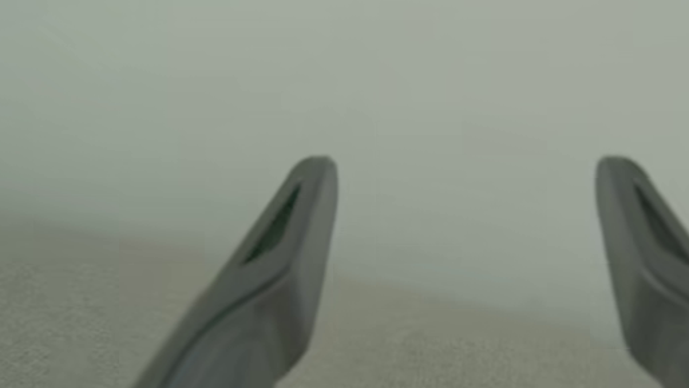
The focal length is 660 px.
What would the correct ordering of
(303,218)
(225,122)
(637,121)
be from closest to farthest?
(303,218)
(637,121)
(225,122)

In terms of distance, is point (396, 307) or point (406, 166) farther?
point (406, 166)

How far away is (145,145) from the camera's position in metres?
0.717

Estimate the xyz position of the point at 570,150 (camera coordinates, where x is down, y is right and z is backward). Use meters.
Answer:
(-0.039, 0.202, -0.565)

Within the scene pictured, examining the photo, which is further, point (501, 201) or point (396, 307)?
point (501, 201)

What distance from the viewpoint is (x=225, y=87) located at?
661mm

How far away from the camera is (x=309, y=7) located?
23.66 inches

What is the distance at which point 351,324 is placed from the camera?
1.439 ft

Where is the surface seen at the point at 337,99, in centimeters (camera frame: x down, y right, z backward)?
(-9.1, -0.6, -62.4)

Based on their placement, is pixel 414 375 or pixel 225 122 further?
pixel 225 122

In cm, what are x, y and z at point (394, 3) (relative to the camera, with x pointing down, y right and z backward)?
(-17.1, 4.3, -57.2)

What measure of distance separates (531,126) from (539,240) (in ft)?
0.367

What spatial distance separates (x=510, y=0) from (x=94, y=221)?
512 millimetres

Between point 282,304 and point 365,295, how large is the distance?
15.77 inches

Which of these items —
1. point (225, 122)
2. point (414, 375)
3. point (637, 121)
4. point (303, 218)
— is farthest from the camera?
point (225, 122)

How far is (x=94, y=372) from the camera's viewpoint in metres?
0.382

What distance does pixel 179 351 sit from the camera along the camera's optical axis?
0.263ft

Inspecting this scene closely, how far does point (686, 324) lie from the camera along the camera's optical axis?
0.071 meters

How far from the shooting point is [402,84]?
59.7 cm

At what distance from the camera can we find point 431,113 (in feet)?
1.958

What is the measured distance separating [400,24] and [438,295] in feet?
0.886

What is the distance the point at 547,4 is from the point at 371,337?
12.26 inches

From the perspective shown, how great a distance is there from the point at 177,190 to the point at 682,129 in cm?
50.6
